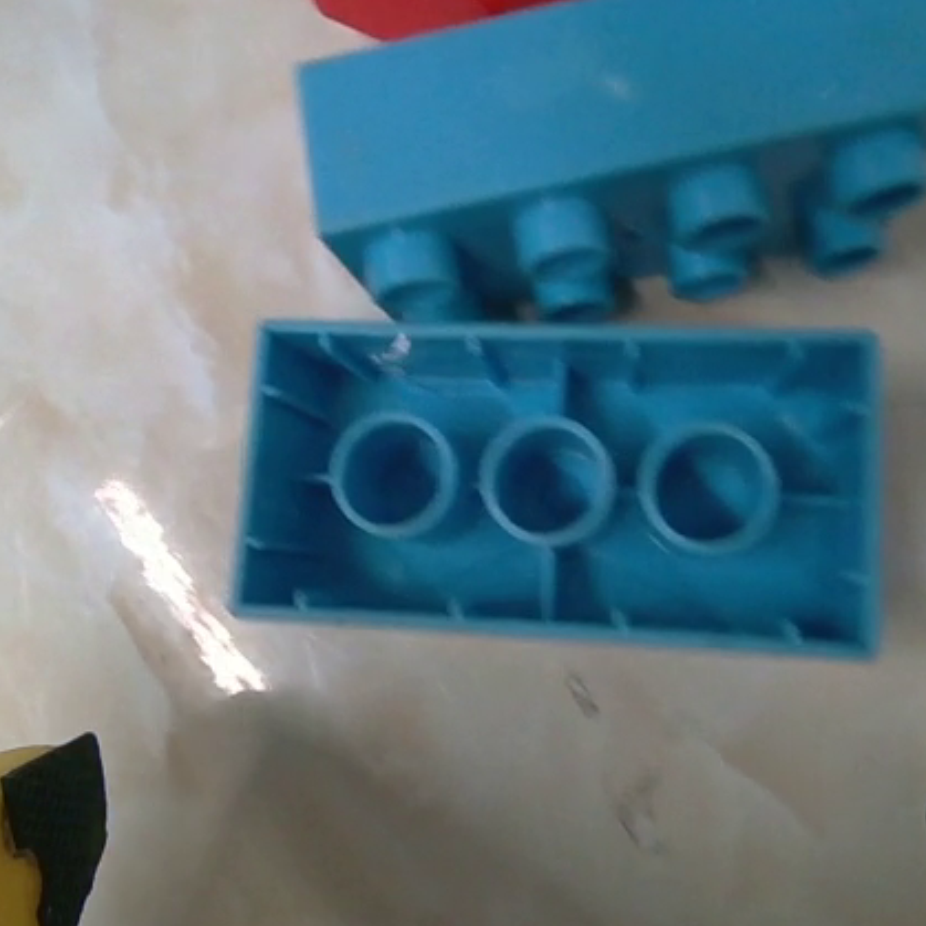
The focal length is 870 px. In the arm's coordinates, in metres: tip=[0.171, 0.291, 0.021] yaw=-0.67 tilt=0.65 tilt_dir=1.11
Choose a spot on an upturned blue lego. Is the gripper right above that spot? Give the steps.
Upturned blue lego: at (553, 487)
Spot straight below the gripper: (529, 772)
Gap right in the image: about 0.005 m
Gap up in the image: about 0.033 m
Image right, in the arm's axes = (cos(yaw), sin(yaw)) = (cos(-0.67), sin(-0.67)) = (0.784, -0.621)
Image up, in the arm's axes = (-sin(yaw), cos(yaw)) = (0.621, 0.784)
Move = gap right * image right + gap up * image up = 0.005 * (0.784, -0.621) + 0.033 * (0.621, 0.784) = (0.024, 0.023) m
Target = tip + move = (0.171, 0.291) + (0.024, 0.023) = (0.195, 0.314) m
Length of the move = sqrt(0.024^2 + 0.023^2) = 0.033 m
Lined up (within 0.02 m)? 0.033 >= 0.02, so no
